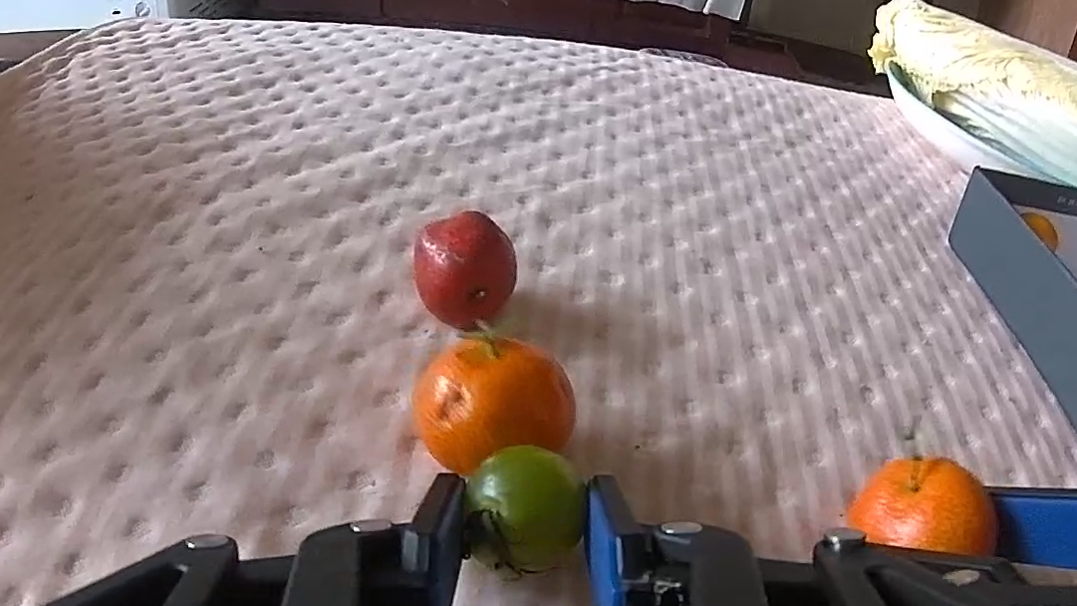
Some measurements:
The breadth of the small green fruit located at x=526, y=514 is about 2.2 centimeters.
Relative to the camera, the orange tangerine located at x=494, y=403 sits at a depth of 17.4 centimeters.
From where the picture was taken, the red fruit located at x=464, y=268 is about 22.3 centimeters away.
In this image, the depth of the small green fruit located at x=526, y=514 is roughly 14.5 centimeters.
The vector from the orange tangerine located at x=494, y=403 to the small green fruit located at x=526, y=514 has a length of 3.6 centimeters.
